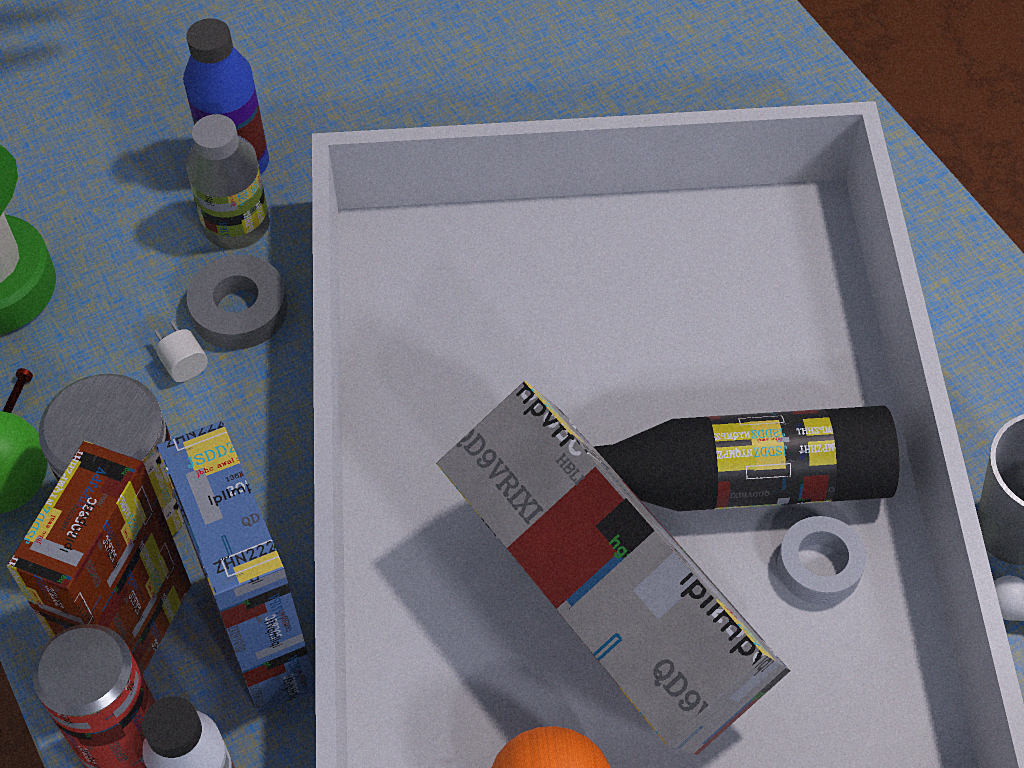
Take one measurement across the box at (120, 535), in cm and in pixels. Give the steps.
Physical span ≈ 9.2 cm
Opposite edges: (71, 626), (150, 481)
Apparent span = sqrt((150 - 71)^2 + (626 - 481)^2) = 165 px
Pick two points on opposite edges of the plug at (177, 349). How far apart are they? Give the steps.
Physical span ≈ 3.3 cm
Opposite edges: (168, 335), (194, 375)
Apparent span = sqrt((194 - 168)^2 + (375 - 335)^2) = 48 px
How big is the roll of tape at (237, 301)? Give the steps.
Physical span ≈ 6.7 cm
Opposite edges: (190, 313), (284, 290)
Apparent span = sqrt((284 - 190)^2 + (313 - 290)^2) = 97 px
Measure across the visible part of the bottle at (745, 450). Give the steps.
Physical span ≈ 5.9 cm
Opposite edges: (743, 414), (749, 506)
Apparent span = sqrt((749 - 743)^2 + (506 - 414)^2) = 92 px
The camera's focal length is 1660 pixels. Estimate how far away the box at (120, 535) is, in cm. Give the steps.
Distance from the camera = focal length * physical span / apparent span = 1660 * 9.2 / 165 = 92.6 cm
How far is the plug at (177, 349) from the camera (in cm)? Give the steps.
Distance from the camera = focal length * physical span / apparent span = 1660 * 3.3 / 48 = 114.1 cm
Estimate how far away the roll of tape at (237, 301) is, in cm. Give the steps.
Distance from the camera = focal length * physical span / apparent span = 1660 * 6.7 / 97 = 114.7 cm
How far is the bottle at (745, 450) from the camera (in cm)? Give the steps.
Distance from the camera = focal length * physical span / apparent span = 1660 * 5.9 / 92 = 106.5 cm
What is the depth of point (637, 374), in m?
1.147
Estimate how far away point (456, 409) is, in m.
1.133
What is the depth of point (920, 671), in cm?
103.0
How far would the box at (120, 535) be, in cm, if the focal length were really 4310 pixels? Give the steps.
Distance from the camera = focal length * physical span / apparent span = 4310 * 9.2 / 165 = 240.3 cm
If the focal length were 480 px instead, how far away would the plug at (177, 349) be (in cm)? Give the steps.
Distance from the camera = focal length * physical span / apparent span = 480 * 3.3 / 48 = 33.0 cm
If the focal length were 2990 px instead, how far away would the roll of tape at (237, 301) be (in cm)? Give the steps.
Distance from the camera = focal length * physical span / apparent span = 2990 * 6.7 / 97 = 206.5 cm
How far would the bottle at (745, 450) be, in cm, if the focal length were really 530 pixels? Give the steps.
Distance from the camera = focal length * physical span / apparent span = 530 * 5.9 / 92 = 34.0 cm
